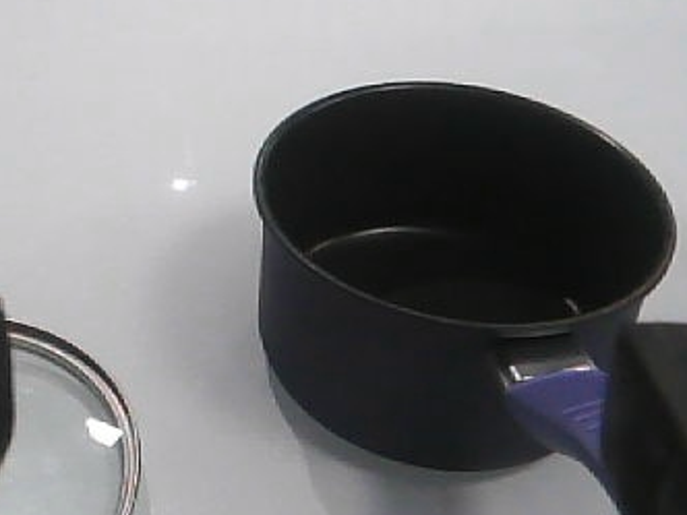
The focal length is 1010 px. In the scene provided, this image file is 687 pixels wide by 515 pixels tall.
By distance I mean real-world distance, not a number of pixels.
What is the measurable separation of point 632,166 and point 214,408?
20.5 cm

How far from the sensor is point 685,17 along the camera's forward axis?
79.1 cm

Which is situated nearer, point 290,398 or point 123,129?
point 290,398

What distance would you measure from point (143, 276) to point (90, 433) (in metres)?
0.099

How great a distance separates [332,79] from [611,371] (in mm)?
572

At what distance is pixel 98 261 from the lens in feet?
1.646

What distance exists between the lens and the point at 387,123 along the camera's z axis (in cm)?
49.0

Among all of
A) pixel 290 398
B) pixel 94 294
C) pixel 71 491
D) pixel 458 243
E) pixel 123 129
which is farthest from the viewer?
pixel 123 129

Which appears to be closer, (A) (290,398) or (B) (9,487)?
(B) (9,487)

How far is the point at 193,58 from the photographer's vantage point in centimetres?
66.9

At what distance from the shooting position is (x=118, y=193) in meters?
0.546

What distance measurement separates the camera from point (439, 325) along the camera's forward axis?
0.355 meters

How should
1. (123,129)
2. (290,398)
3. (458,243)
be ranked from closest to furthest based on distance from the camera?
(290,398), (458,243), (123,129)

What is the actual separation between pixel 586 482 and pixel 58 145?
1.111 feet

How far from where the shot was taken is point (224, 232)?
527 millimetres

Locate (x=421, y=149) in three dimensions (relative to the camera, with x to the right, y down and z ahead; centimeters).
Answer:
(3.9, -5.3, 50.2)

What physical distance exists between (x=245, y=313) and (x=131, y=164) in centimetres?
13.8

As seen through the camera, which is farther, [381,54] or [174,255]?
[381,54]

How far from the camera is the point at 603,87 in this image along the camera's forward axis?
68.7cm

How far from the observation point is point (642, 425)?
3.82 inches

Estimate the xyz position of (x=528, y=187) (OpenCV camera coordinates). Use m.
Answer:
(0.089, -0.034, 0.491)

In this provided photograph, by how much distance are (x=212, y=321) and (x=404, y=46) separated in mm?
315

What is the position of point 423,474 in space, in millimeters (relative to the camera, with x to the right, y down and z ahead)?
(31, 85, 418)
